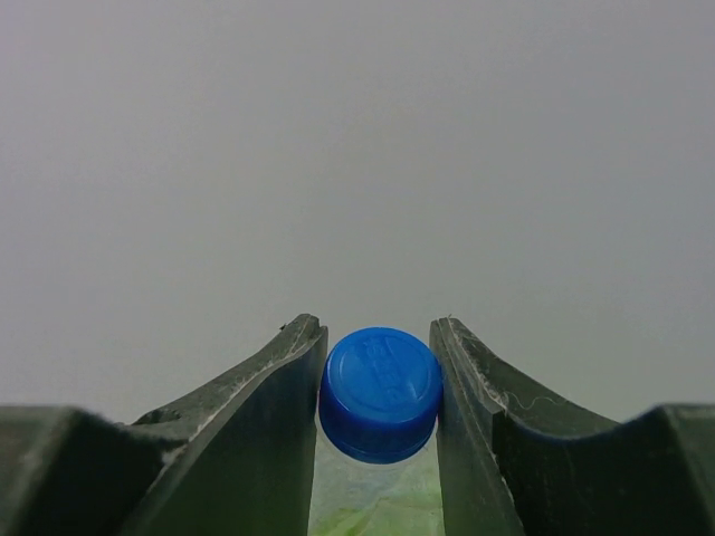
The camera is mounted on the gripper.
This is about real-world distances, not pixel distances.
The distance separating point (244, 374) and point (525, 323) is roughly 0.31 m.
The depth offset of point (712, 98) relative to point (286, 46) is -0.06 m.
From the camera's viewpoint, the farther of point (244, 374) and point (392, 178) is point (392, 178).
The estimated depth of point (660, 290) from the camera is 0.34 m.
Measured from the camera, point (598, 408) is 0.36 m away.
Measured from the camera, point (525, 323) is 0.37 m away.
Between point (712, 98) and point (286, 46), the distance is 0.30 m.
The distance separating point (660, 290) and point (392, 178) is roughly 0.22 m.
